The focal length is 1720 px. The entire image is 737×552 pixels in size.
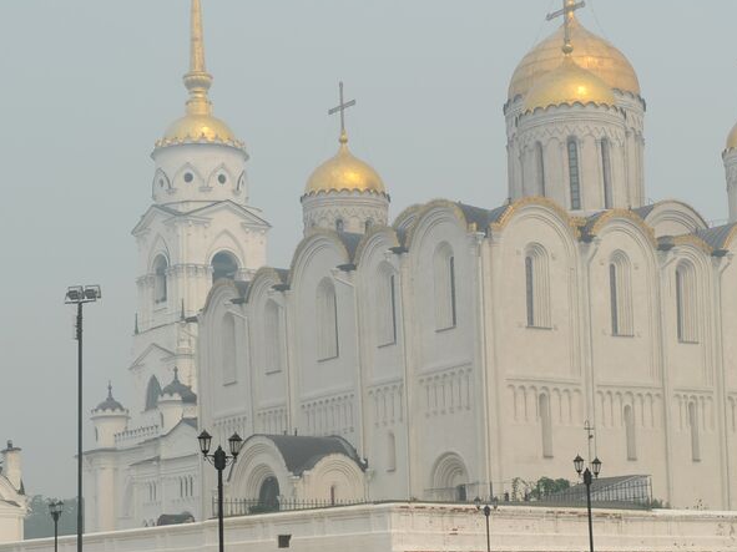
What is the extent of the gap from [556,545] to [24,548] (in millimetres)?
18612

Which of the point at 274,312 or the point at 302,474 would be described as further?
the point at 274,312

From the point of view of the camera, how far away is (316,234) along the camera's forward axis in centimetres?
6553

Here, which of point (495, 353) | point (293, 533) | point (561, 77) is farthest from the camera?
point (561, 77)

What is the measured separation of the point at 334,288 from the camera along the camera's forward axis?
6450 cm

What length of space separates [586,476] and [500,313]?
1888 cm

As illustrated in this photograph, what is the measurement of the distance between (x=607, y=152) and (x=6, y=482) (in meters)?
25.5

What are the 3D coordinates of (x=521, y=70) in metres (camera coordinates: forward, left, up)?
(69.87, -6.22, 8.32)

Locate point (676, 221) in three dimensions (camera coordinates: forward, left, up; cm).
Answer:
(6911, -1245, 223)

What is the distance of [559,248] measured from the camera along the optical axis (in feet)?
192

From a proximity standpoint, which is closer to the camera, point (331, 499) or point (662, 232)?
point (331, 499)

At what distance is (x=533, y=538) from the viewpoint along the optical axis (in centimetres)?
4418

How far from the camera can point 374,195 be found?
248 feet

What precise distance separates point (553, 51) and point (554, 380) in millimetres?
17236

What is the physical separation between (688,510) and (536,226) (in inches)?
473

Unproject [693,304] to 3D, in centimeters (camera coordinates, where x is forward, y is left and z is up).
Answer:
(6223, -1188, -103)

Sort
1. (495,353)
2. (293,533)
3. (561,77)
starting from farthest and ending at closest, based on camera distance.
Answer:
(561,77)
(495,353)
(293,533)

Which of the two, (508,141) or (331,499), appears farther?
(508,141)

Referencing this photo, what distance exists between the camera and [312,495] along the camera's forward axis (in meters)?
57.1

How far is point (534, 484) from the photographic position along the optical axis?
182ft

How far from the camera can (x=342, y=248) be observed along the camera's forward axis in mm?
63969

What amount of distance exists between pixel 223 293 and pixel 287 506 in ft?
55.5

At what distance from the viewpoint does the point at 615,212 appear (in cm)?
5965
